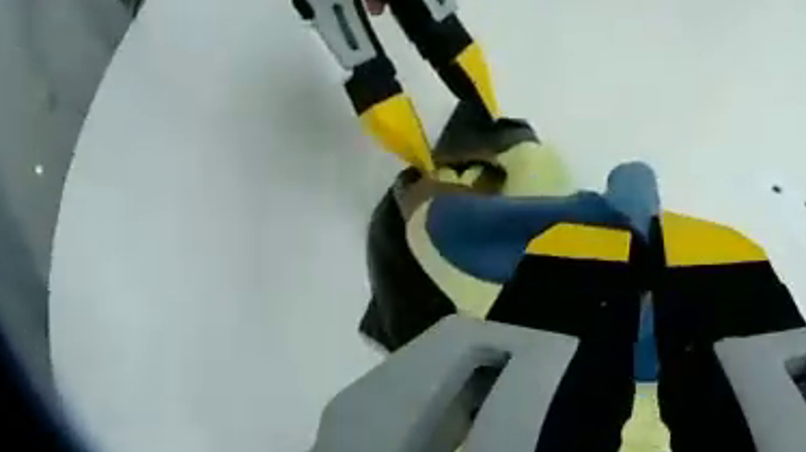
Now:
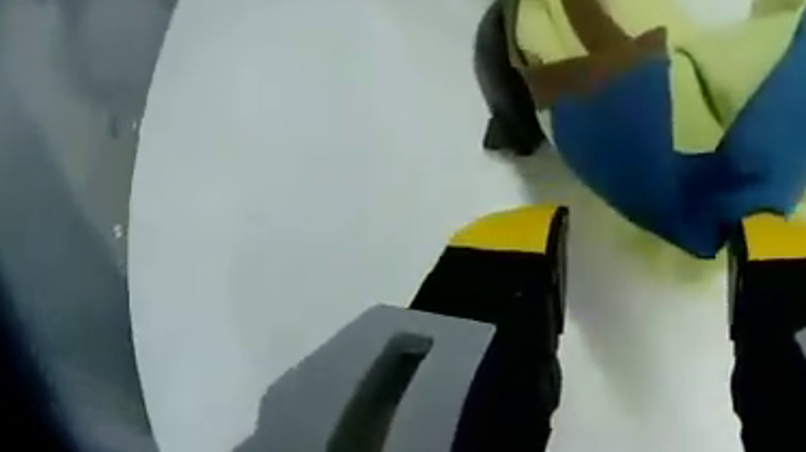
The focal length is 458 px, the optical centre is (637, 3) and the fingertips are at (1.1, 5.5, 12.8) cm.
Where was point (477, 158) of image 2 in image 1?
[349, 337]
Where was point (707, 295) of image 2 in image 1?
out of view
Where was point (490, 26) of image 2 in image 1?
[380, 223]
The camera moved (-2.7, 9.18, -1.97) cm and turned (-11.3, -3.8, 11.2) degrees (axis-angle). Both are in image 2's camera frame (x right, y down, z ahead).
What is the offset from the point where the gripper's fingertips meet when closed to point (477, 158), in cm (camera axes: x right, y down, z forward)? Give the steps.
Same point in image 1: (349, 337)
Lens distortion: too large to triangulate
Estimated depth ≈ 20.5 cm
Right of the camera ≈ -7.8 cm
Down from the camera ≈ 7.6 cm
From the fingertips = (right, down, depth) - fingertips = (-7.8, 7.6, 20.5) - (1.1, 5.5, 12.8) = (-8.9, 2.1, 7.7) cm
Between the fingers? no
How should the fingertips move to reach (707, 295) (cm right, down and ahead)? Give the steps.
Same point in image 1: out of view, so can't triangulate
Estimated depth ≈ 16.4 cm
Right of the camera ≈ 3.0 cm
Down from the camera ≈ 12.4 cm
From the fingertips = (right, down, depth) - fingertips = (3.0, 12.4, 16.4) - (1.1, 5.5, 12.8) = (1.9, 6.9, 3.6) cm
Between the fingers? no
